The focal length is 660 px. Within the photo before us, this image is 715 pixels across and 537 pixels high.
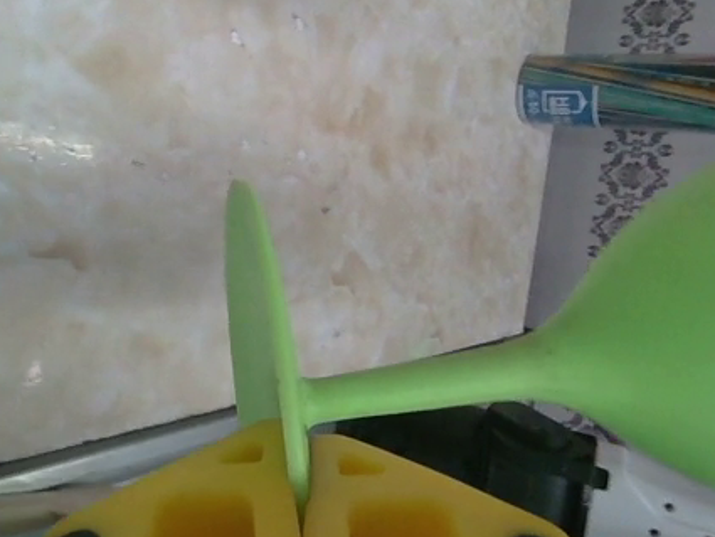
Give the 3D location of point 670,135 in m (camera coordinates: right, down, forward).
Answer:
(0.333, -0.143, 0.726)

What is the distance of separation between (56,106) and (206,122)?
0.265ft

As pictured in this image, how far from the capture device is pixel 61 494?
0.906ft

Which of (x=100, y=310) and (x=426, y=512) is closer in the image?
(x=426, y=512)

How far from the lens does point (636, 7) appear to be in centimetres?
74.1

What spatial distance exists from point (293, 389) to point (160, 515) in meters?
0.02

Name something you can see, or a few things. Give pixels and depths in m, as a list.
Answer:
- stem (446, 384): 0.118 m

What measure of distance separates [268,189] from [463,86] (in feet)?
0.79

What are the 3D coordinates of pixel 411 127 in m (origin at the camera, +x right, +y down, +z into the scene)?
(0.039, -0.103, 0.479)

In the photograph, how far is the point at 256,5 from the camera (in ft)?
1.08

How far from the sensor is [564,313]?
0.410 feet

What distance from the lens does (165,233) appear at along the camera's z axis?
30.8 centimetres

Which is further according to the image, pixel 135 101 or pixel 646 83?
pixel 646 83

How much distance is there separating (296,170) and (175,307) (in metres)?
0.11

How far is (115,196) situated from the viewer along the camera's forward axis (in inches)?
11.02

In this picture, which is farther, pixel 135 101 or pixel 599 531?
pixel 599 531

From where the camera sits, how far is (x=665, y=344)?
0.11 meters

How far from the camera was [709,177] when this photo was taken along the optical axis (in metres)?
0.12
